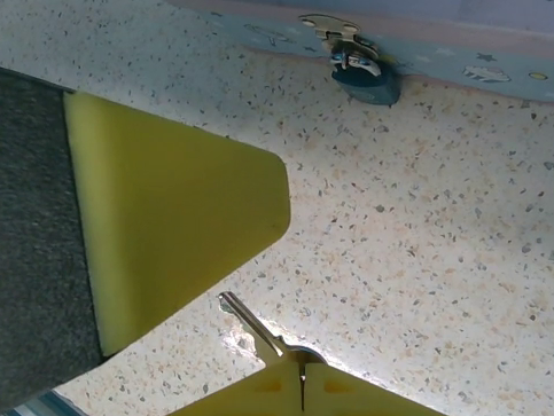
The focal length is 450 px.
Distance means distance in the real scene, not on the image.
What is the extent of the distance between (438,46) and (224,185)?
0.347 feet

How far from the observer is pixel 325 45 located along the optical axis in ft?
0.58

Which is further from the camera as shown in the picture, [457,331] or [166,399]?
[166,399]

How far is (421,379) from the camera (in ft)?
0.63

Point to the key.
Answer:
(251, 327)

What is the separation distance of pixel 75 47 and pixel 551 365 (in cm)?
32.9

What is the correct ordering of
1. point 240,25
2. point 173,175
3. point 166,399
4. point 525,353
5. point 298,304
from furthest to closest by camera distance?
point 166,399 > point 298,304 > point 240,25 > point 525,353 > point 173,175

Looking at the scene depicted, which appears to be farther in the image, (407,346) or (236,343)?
(236,343)

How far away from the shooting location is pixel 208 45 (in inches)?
10.11

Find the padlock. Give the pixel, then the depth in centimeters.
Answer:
(365,78), 18.2 centimeters

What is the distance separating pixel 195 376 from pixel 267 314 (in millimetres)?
59

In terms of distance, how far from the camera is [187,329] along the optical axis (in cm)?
25.3

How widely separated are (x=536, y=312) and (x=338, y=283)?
0.276 feet

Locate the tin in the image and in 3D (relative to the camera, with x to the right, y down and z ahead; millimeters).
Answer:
(422,4), at (42, -58, 127)

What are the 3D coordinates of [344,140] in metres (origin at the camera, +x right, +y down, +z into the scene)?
(0.033, -0.032, 0.215)

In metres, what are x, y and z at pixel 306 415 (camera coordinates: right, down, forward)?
(0.005, 0.032, 0.068)

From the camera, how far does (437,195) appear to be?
0.634 ft

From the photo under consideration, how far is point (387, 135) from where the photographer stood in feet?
0.67

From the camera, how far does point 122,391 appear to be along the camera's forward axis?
0.27 meters

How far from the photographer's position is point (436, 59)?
0.16 metres
